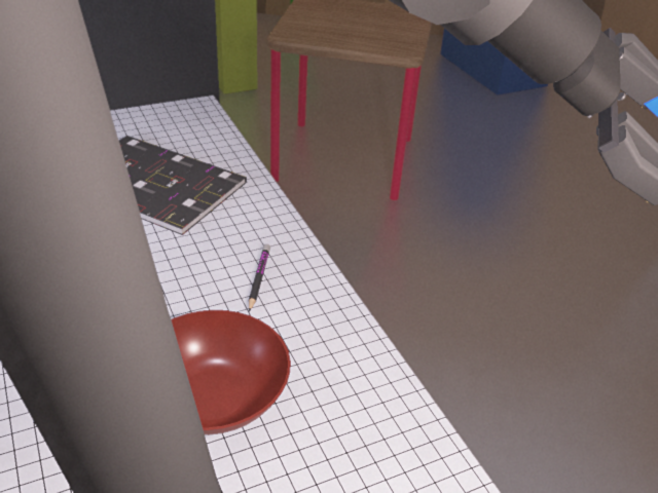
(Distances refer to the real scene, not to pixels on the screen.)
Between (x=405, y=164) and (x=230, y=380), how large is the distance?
169.9cm

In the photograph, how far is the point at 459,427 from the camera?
150.9 cm

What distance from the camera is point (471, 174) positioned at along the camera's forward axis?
7.647 feet

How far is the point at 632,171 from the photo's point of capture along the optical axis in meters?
0.394

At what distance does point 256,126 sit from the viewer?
2.508 metres

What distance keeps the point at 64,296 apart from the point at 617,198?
2.270 metres

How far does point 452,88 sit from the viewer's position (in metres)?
2.842

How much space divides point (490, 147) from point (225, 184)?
64.42 inches

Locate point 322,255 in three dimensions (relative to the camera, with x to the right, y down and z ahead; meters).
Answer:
(-0.009, 0.011, 0.930)

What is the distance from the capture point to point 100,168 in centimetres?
22.0

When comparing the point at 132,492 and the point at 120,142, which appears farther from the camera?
the point at 120,142

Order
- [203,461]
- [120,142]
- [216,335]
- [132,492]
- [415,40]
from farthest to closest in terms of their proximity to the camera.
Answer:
[415,40]
[120,142]
[216,335]
[203,461]
[132,492]

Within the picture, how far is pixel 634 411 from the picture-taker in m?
1.570

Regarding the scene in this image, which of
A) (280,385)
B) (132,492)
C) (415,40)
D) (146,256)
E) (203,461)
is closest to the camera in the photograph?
(146,256)

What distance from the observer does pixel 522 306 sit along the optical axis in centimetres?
182.6

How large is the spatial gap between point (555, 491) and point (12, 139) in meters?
1.414

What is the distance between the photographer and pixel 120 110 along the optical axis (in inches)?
47.86

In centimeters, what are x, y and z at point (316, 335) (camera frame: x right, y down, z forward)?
(-1.5, 10.2, 81.2)

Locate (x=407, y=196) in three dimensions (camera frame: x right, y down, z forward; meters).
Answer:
(0.245, -0.155, 2.204)

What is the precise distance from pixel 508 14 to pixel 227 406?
0.497m

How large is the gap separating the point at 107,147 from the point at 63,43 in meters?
0.038

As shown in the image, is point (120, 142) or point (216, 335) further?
point (120, 142)
